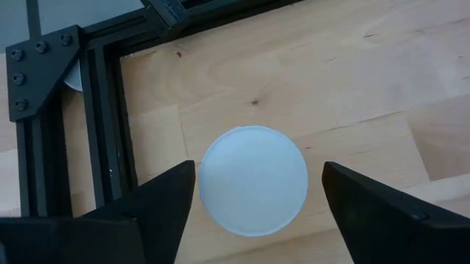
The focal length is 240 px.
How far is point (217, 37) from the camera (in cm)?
18.4
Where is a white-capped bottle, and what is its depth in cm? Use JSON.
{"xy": [252, 180], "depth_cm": 9.6}
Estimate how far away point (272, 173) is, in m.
0.095
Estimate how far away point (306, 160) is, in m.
0.159
